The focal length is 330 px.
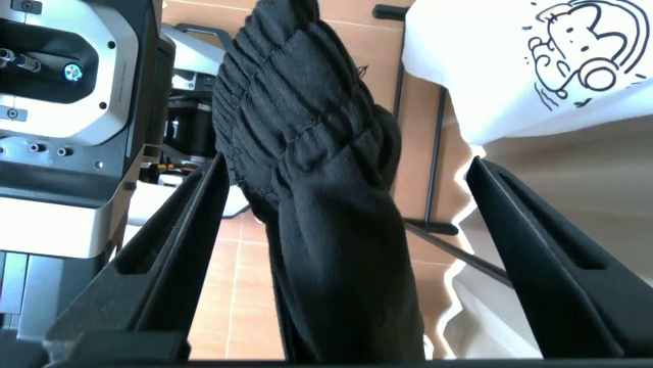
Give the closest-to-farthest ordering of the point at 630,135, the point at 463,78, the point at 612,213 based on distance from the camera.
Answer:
1. the point at 630,135
2. the point at 612,213
3. the point at 463,78

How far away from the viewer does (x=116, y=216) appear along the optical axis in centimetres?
35.4

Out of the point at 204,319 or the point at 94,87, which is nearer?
the point at 94,87

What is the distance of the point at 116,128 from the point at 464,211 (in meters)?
1.151

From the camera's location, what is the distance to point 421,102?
119.7 cm

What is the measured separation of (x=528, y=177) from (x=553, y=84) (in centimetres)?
32.4

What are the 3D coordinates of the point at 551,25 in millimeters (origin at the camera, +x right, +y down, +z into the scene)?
(350, -244, 498)

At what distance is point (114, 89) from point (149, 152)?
120mm

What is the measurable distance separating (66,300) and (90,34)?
269 millimetres

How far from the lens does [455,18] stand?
58.8cm

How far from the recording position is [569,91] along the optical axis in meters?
0.519

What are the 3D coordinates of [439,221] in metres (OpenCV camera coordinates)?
(0.426, 0.137, 1.208)

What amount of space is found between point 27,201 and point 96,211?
0.200 ft

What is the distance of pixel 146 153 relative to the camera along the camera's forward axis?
437 millimetres

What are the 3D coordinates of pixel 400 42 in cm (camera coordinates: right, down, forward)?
(28.1, -51.8, 119.7)

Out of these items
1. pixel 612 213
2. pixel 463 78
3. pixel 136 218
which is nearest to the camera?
pixel 612 213

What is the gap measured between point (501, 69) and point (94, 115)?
685 millimetres

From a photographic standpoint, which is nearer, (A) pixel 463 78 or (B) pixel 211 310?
(A) pixel 463 78

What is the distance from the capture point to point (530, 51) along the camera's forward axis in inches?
22.23

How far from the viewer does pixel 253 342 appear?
1.236m

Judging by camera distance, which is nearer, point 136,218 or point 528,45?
point 528,45

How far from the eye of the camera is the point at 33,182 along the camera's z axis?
1.091 ft

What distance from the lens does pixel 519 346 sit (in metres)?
0.785
